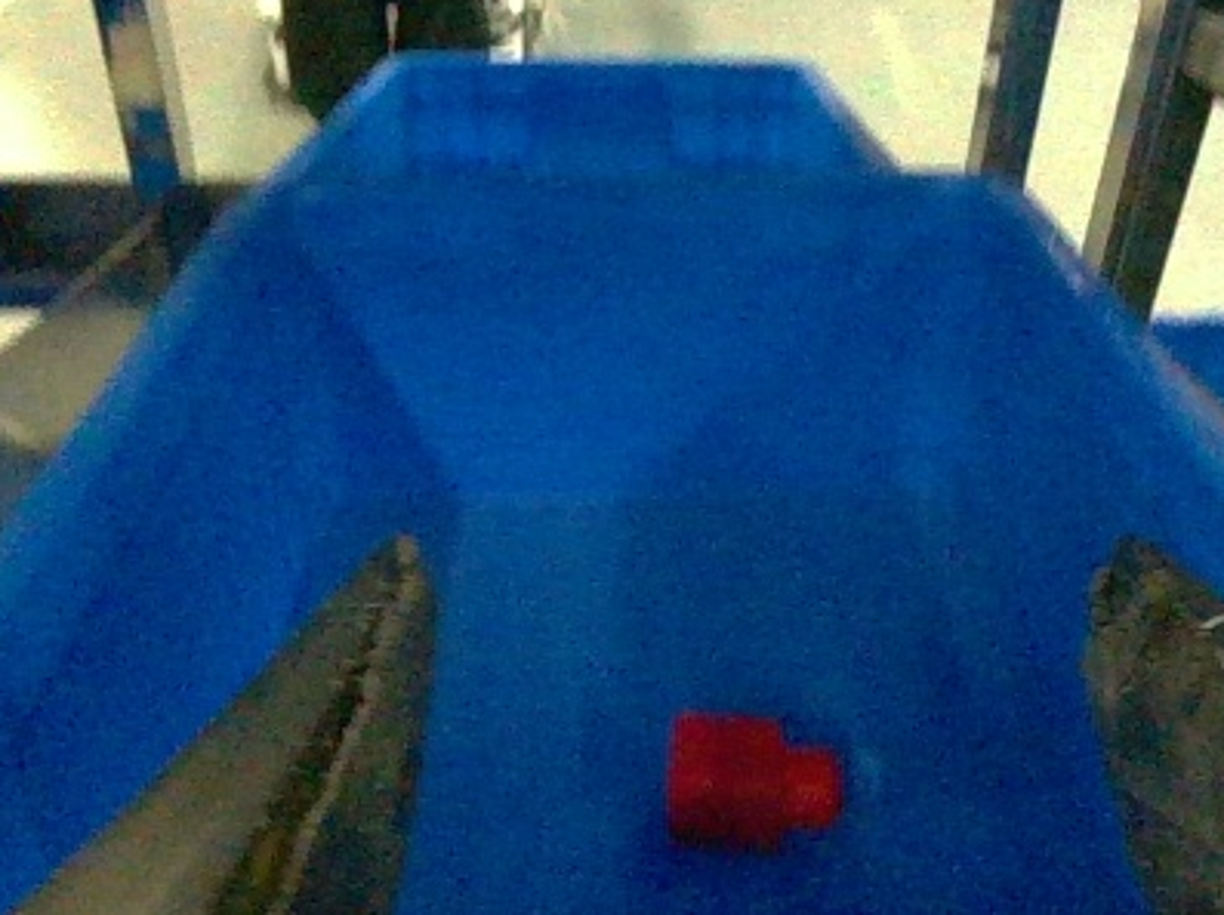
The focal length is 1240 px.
| the block camera range | 410 mm |
| the block est. width | 41 mm |
| true length of the block | 60 mm |
